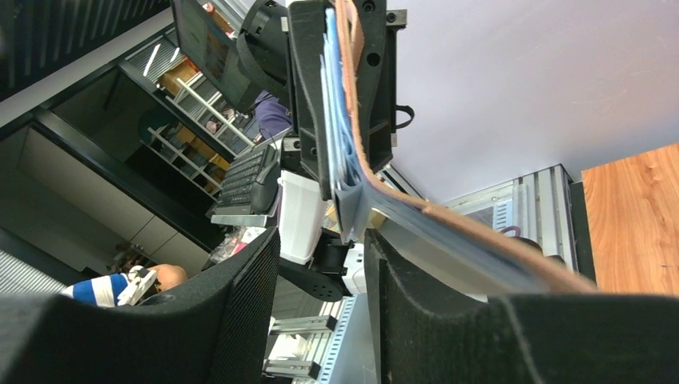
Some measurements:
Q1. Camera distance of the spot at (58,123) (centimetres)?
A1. I'd estimate 345.1cm.

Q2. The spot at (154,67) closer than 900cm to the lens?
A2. Yep

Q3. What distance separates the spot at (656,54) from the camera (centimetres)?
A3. 47.6cm from the camera.

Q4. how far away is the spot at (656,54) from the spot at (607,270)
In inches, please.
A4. Estimated: 12.1in.

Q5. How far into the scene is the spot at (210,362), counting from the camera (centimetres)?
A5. Around 6.6cm.

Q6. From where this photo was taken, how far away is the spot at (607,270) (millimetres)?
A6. 464mm.

